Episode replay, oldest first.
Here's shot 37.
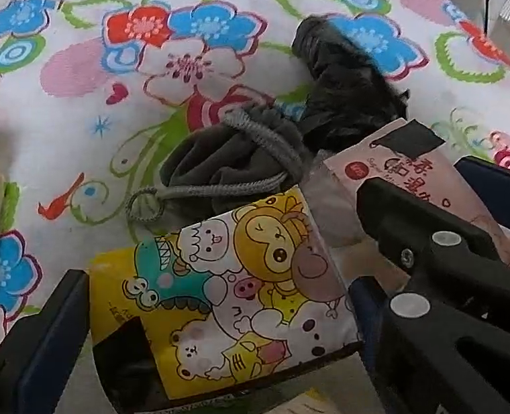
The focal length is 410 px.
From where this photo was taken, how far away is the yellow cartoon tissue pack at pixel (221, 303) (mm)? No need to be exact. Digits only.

112

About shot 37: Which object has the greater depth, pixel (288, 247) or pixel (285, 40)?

pixel (285, 40)

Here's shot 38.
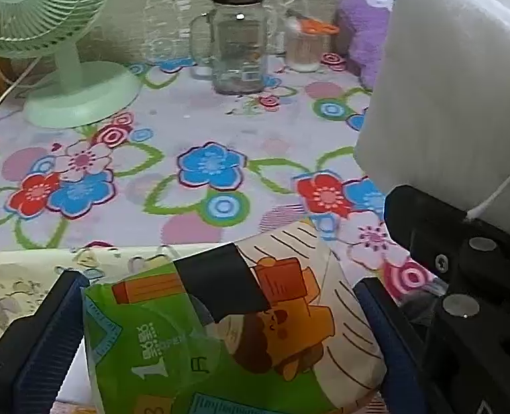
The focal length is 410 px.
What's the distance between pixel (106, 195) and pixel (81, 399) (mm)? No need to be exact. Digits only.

219

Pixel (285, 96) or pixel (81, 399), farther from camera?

pixel (285, 96)

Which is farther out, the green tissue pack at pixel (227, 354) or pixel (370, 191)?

pixel (370, 191)

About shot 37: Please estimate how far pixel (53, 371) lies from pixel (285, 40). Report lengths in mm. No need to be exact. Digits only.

247

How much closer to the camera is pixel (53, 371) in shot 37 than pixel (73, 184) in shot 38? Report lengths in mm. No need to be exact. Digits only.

326

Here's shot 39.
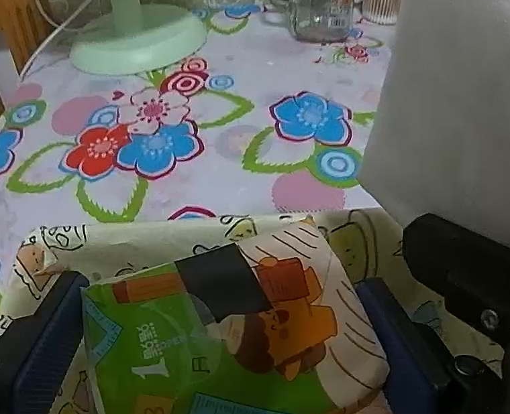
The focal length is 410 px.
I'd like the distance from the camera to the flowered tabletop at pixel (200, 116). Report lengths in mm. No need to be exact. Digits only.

369

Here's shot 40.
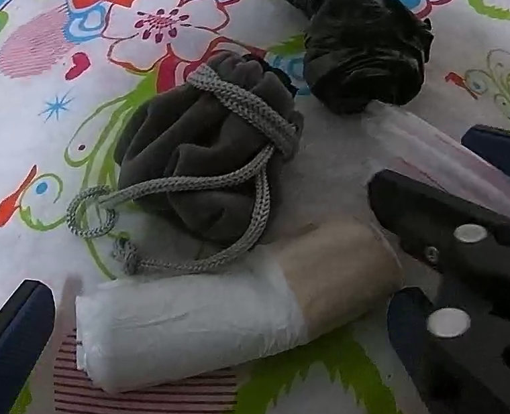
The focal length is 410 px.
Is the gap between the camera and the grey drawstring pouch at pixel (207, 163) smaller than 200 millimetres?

yep

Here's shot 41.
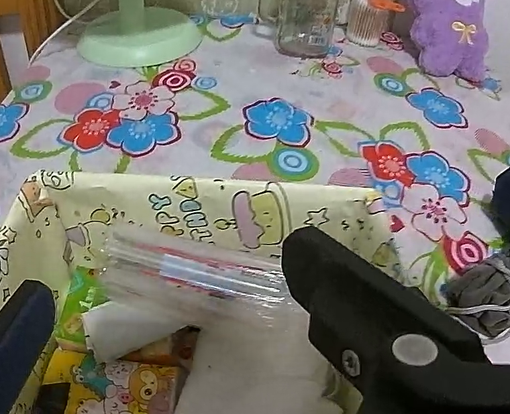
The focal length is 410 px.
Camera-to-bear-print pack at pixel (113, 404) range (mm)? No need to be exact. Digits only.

190

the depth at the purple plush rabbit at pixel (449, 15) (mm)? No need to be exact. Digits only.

504

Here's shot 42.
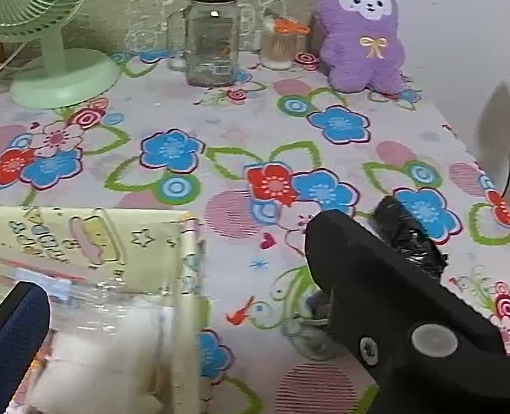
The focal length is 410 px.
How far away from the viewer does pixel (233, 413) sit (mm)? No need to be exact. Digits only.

257

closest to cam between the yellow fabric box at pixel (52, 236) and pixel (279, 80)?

yellow fabric box at pixel (52, 236)

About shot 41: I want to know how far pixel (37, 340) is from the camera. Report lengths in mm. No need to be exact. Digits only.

94

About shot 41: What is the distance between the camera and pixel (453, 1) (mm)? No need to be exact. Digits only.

499

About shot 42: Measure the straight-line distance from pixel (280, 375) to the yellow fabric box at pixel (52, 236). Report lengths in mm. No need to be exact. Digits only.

186

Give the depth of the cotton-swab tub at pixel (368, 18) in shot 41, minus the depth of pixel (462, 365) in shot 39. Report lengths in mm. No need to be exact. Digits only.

482

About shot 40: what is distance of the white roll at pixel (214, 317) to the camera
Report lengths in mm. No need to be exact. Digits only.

107

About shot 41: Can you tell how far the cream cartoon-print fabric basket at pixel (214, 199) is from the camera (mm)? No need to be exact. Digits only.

219

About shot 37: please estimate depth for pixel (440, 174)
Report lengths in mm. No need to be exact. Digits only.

137

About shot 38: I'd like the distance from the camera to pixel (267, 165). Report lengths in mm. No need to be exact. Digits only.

435

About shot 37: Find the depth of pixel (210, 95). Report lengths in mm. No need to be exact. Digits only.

230

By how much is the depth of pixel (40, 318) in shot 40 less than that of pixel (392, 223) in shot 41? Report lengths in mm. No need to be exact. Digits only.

244

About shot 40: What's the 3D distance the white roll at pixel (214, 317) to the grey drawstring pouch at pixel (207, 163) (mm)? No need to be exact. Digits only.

43

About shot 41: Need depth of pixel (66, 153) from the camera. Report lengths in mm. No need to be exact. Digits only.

363

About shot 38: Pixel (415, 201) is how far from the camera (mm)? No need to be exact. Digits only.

115

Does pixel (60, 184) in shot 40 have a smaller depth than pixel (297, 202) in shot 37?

nope

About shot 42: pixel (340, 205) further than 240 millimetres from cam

yep

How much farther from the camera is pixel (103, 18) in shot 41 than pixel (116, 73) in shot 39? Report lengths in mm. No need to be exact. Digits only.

104

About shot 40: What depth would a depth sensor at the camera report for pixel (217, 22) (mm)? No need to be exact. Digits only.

191

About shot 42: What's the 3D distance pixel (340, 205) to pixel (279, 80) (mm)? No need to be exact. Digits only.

269

